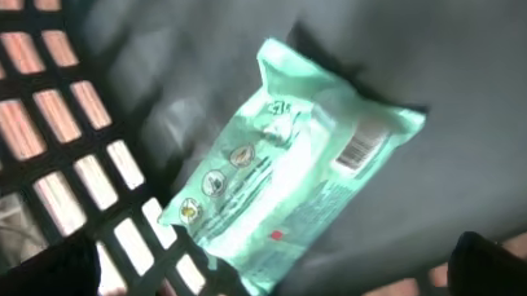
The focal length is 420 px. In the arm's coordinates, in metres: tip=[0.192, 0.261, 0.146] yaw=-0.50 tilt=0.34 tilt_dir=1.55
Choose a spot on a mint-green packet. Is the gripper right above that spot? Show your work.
Mint-green packet: at (308, 140)
Spot straight below the gripper: (304, 151)
Error right in the image ≈ 0.002 m
Error up in the image ≈ 0.005 m
Image right, in the arm's axes = (cos(yaw), sin(yaw)) = (cos(-0.50), sin(-0.50)) = (0.878, -0.479)
Image up, in the arm's axes = (-sin(yaw), cos(yaw)) = (0.479, 0.878)
Move = error right × image right + error up × image up = 0.002 × (0.878, -0.479) + 0.005 × (0.479, 0.878) = (0.004, 0.003) m
Target = tip + move = (0.192, 0.261) + (0.004, 0.003) = (0.196, 0.264) m
Length of the move = √(0.004² + 0.003²) = 0.005 m
Lined up (within 0.02 m)? 0.005 < 0.02, so yes
